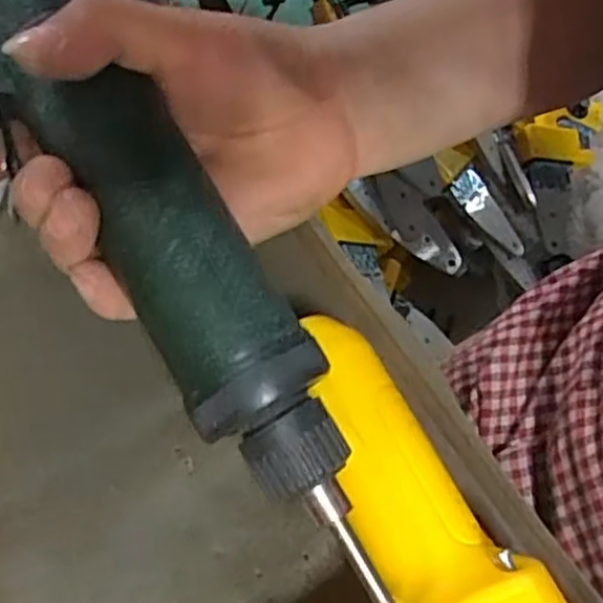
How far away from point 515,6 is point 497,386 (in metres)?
0.206

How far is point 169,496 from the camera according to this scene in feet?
0.890

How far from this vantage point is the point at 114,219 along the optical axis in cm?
20.7

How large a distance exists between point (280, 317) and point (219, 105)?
75 mm

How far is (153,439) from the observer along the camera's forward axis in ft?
0.925

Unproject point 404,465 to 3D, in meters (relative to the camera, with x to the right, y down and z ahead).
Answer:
(0.033, 0.052, 0.234)

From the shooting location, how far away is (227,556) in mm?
260

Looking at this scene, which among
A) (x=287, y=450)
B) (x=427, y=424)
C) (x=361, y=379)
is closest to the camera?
(x=287, y=450)

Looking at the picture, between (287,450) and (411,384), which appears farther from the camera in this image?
(411,384)

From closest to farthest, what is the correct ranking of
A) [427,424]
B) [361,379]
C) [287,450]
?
[287,450] → [361,379] → [427,424]

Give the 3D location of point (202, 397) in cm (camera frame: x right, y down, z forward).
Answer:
(-2.7, 2.6, 20.0)

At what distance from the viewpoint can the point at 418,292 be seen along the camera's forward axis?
1.113 metres

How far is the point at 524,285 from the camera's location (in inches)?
45.67

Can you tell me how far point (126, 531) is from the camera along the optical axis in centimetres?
26.6

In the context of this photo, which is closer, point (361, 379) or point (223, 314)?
point (223, 314)

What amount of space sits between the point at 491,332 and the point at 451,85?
0.226m

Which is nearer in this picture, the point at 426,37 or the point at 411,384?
the point at 426,37

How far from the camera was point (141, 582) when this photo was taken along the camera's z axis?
0.840 feet

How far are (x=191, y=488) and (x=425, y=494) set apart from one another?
0.091 meters

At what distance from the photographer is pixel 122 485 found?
27.5cm

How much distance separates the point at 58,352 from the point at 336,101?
15.4 cm

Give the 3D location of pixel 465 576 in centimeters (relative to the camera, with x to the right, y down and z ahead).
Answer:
(4.7, 7.9, 21.0)

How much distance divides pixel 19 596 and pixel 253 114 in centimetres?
18.3
